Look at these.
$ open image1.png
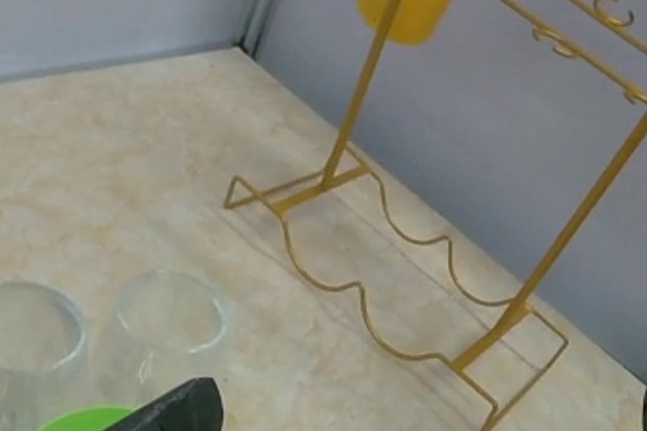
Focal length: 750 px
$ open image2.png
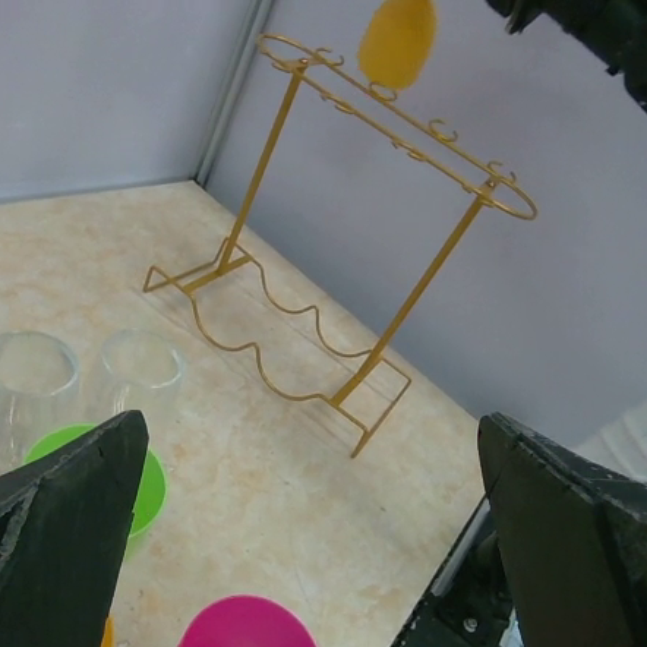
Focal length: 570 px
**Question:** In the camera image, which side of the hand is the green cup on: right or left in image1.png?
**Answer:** left

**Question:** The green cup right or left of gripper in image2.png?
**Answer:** left

